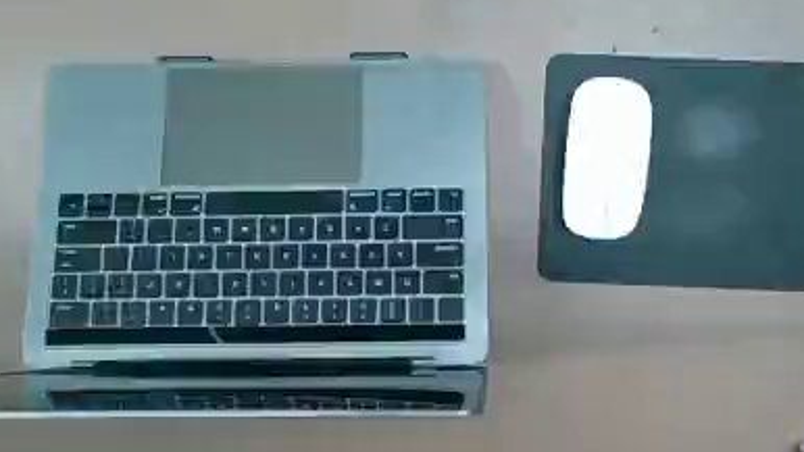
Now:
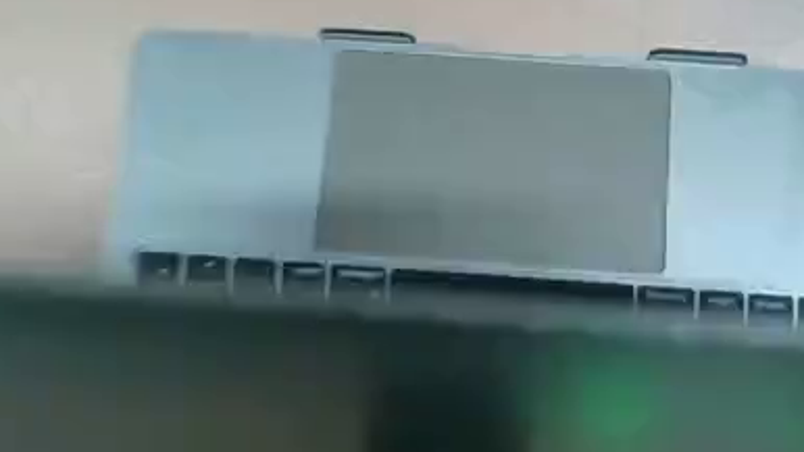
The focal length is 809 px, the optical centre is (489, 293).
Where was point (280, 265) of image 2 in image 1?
[142, 196]
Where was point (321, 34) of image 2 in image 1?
[159, 60]
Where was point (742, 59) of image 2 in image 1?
[404, 55]
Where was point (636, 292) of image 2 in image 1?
[344, 194]
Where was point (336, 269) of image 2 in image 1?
[174, 195]
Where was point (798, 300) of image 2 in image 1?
[438, 190]
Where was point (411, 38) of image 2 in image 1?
[211, 59]
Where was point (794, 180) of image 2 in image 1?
[434, 123]
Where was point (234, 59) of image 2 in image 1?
[107, 80]
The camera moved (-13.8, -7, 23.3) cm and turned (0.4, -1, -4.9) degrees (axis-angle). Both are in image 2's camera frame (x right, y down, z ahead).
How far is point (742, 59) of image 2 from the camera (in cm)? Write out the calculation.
In image 1: (404, 55)
Lens distortion: small
With the camera's turn undone = (404, 55) rotated by (-0.4, 1, 4.9) degrees = (439, 56)
Shift in x = 439 - 742 = -303 px
Pixels from centre = 439 - 489 = -50 px
Depth = (focal length * move right - pixels from centre * move ahead) / shift = (809 * (-13.8) - (-50) * 23.3) / (-303) = (-11164.2 - (-1165)) / (-303) = -9999.2 / (-303) = 33.0 cm
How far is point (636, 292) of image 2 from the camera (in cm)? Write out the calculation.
In image 1: (344, 194)
Lens distortion: small
With the camera's turn undone = (344, 194) rotated by (-0.4, 1, 4.9) degrees = (367, 189)
Shift in x = 367 - 636 = -269 px
Pixels from centre = 367 - 489 = -122 px
Depth = (focal length * move right - pixels from centre * move ahead) / shift = (809 * (-13.8) - (-122) * 23.3) / (-269) = (-11164.2 - (-2842.6)) / (-269) = -8321.6 / (-269) = 30.9 cm
